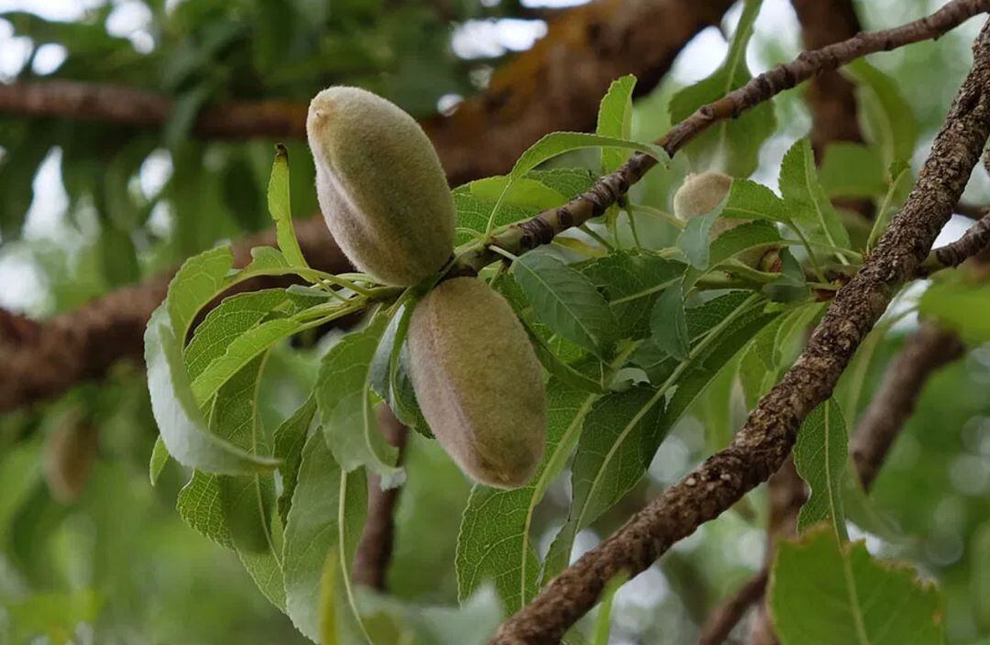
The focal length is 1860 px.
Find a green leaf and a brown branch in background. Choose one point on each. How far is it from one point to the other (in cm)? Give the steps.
Green leaf: at (512, 512), depth ≈ 33.8 cm
Brown branch in background: at (380, 512), depth ≈ 50.9 cm
Offset in the image plane ≈ 3.9 cm
Depth offset = 50.9 − 33.8 = 17.1 cm
Straight-line distance = √(offset in the image plane² + depth offset²) = √(3.9² + 17.1²) = 17.5 cm
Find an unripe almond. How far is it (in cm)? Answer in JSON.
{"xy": [478, 381], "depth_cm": 29.0}
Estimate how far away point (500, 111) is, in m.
0.629
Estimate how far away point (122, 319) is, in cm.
59.9
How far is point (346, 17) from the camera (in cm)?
66.3
